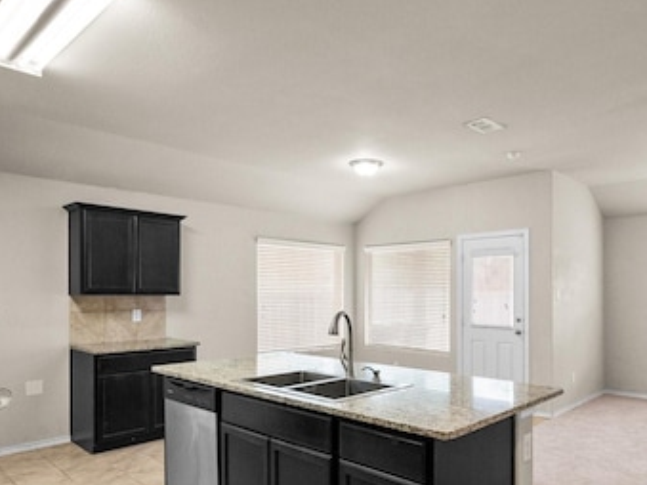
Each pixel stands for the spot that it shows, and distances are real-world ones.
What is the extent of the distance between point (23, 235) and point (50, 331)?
0.87 meters

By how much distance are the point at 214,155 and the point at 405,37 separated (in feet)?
9.21

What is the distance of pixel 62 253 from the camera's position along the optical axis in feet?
16.8

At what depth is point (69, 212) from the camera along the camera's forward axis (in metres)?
5.14

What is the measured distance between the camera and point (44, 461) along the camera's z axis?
439 centimetres

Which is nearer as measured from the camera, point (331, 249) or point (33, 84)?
point (33, 84)

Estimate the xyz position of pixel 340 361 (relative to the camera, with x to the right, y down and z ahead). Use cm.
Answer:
(12, 77, 326)

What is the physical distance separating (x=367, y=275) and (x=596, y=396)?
11.4 ft

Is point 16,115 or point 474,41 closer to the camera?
point 474,41

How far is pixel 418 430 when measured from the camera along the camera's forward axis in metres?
1.75

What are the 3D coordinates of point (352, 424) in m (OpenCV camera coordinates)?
(0.13, 0.76, 2.08)

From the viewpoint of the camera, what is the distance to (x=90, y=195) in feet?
17.4

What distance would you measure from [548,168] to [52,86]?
14.3 feet

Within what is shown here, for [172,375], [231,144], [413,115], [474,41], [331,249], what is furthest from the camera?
[331,249]

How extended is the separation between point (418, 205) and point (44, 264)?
4092mm

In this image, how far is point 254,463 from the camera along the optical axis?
2.59 meters

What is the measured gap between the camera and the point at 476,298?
5.86m

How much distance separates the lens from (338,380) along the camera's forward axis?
287cm

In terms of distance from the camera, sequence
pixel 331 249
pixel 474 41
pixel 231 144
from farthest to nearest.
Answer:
pixel 331 249 > pixel 231 144 > pixel 474 41

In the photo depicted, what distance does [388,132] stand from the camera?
4292 mm

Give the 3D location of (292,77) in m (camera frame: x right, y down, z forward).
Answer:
(-0.16, -0.98, 3.31)

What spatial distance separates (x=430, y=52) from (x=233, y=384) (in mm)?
2063
